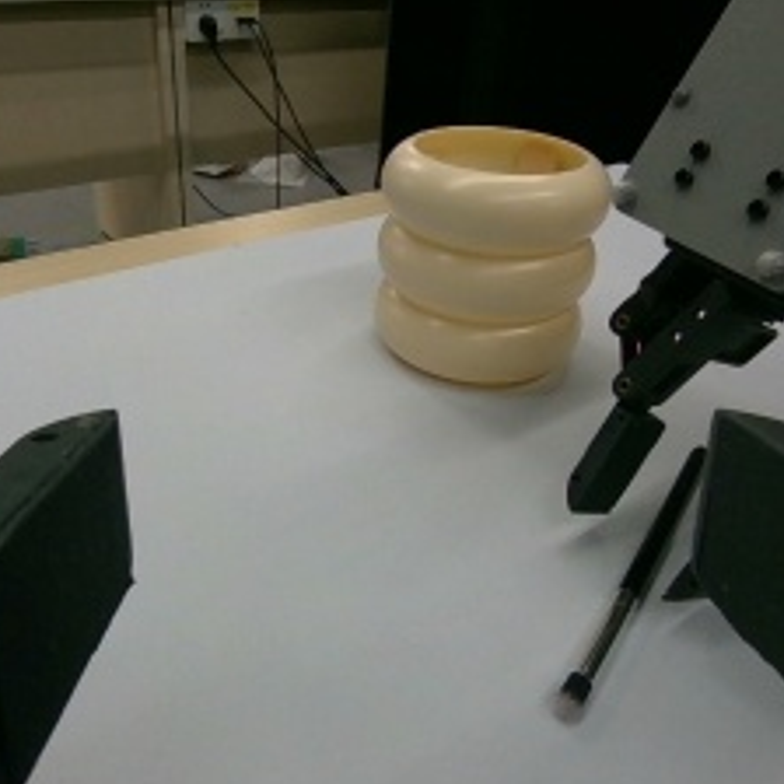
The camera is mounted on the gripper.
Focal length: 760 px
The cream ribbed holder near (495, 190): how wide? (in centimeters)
approximately 9.4 centimetres
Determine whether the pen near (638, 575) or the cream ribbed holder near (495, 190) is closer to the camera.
the pen
